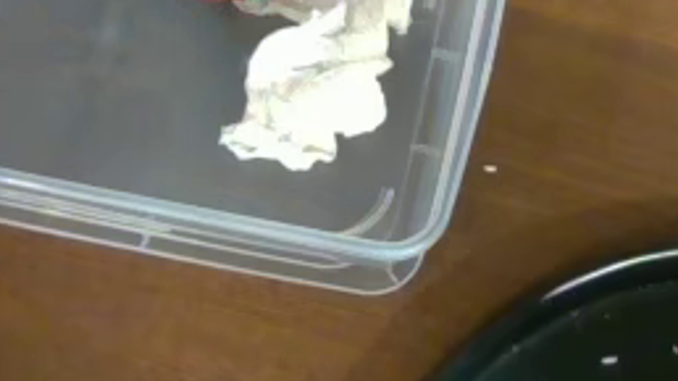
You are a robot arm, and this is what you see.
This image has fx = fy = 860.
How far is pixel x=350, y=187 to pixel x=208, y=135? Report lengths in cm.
7

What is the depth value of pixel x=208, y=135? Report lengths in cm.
39

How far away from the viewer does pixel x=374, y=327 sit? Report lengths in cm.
37

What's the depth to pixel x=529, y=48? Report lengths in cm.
40

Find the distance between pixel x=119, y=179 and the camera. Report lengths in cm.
39

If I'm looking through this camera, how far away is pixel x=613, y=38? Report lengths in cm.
40

